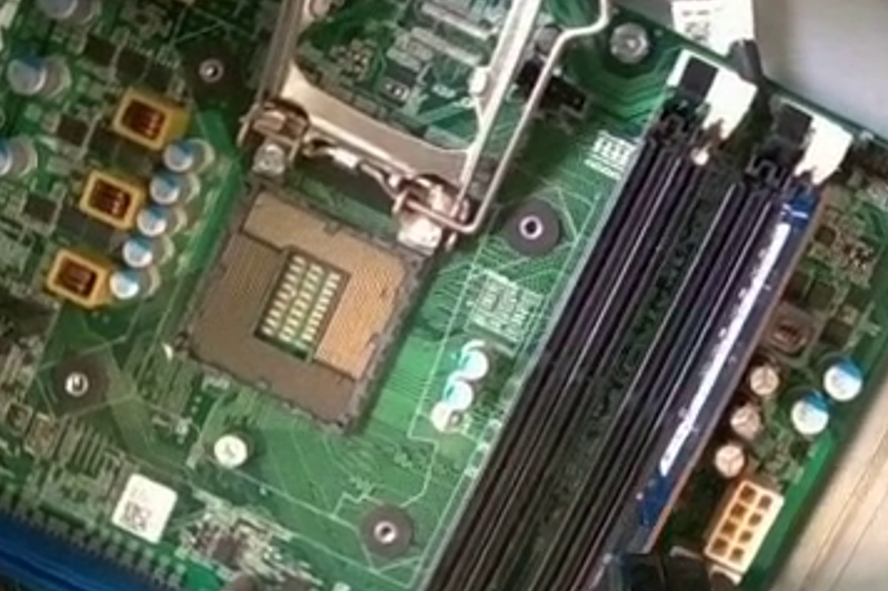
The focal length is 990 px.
1. Told to pick the object farther left in the photo, which should the robot choose: the ram or the processor socket?
the processor socket
2. Does nudging the processor socket on its right side, as the camera sees it, move it farther or closer, relative to the ram?
farther
